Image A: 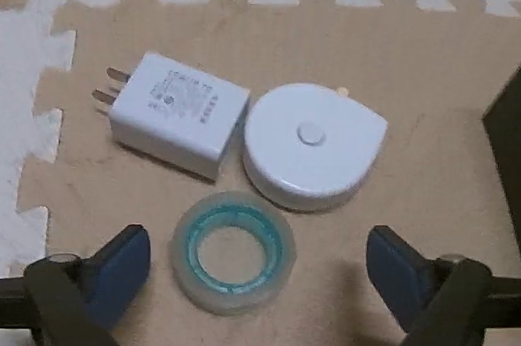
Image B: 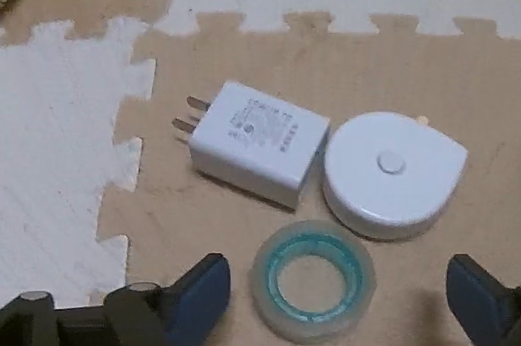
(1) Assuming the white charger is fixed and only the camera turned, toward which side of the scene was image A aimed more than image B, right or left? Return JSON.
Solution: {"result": "right"}
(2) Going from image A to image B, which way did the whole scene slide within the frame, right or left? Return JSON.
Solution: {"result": "right"}
